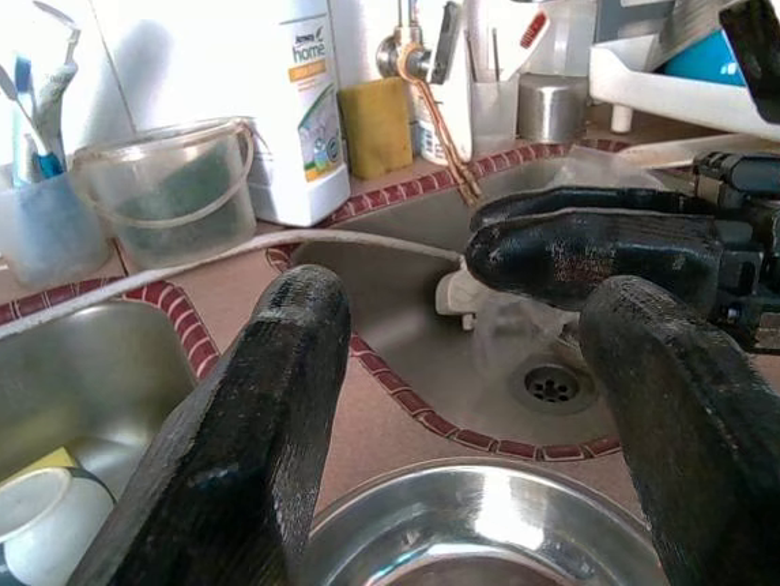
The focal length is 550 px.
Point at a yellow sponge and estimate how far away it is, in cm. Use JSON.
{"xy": [376, 105], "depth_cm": 54.4}
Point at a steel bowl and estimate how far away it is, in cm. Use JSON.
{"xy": [488, 521], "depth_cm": 21.2}
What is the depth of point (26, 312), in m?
0.387
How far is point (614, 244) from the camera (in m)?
0.153
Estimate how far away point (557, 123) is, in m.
0.634
